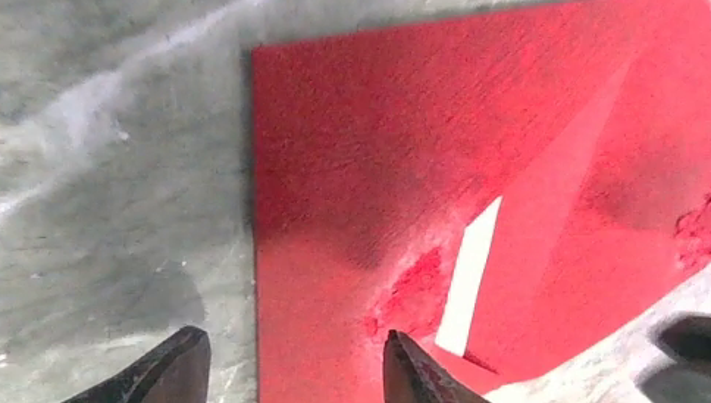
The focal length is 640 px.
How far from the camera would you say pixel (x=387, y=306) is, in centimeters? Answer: Estimated at 18.2 cm.
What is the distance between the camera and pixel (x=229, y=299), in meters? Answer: Depth: 0.153 m.
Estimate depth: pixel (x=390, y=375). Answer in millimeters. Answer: Around 135 mm.
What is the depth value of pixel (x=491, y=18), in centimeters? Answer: That's 14.1 cm.
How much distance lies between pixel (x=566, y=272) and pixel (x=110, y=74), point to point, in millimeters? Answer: Roughly 173 mm.
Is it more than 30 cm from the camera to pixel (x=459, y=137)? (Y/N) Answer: N
